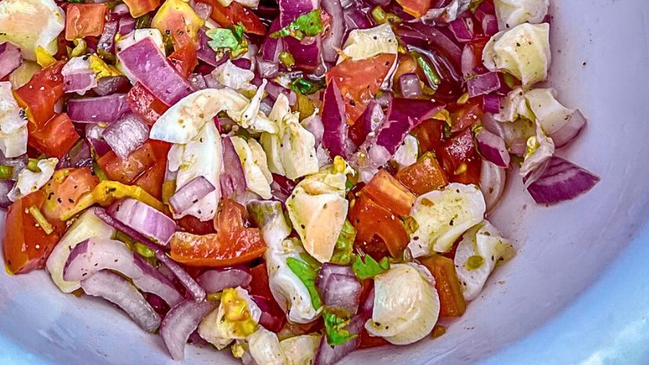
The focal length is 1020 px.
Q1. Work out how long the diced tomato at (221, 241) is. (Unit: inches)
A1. about 1.1 inches

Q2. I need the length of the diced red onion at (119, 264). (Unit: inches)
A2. about 1.4 inches

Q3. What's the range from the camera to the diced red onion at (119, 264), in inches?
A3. about 12.1 inches

